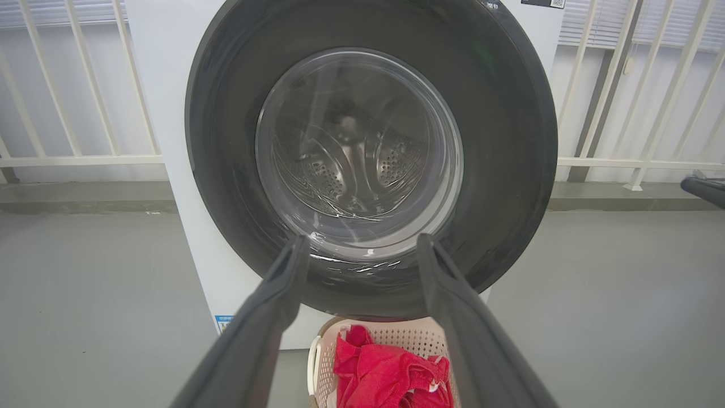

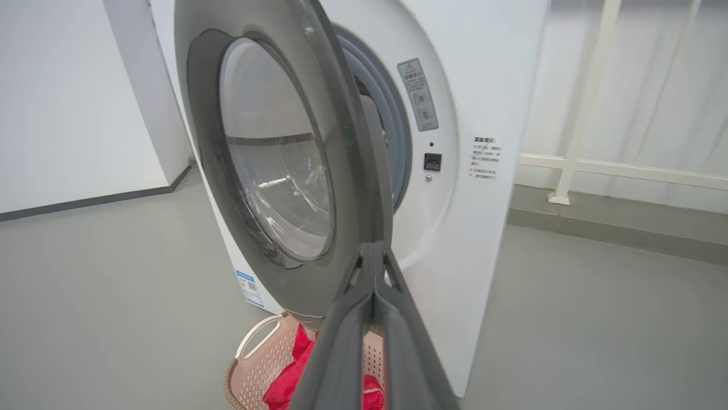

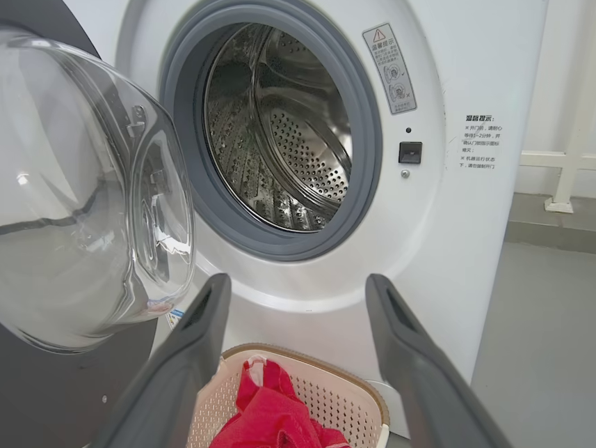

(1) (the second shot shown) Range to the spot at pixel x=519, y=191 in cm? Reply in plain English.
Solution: That's 123.3 cm.
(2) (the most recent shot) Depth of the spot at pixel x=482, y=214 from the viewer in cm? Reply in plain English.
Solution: It's roughly 34.1 cm from the lens.
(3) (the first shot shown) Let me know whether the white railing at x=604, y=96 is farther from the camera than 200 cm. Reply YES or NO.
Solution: NO
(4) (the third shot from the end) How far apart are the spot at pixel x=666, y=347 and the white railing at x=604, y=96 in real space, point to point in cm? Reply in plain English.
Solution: Somewhere around 111.9 cm.
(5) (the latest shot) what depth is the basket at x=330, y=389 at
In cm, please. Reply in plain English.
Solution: Looks like 53.4 cm.
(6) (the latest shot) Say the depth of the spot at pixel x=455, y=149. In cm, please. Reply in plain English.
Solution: Looks like 33.1 cm.
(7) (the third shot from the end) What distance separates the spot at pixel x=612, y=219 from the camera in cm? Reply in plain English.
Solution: Roughly 146.3 cm.
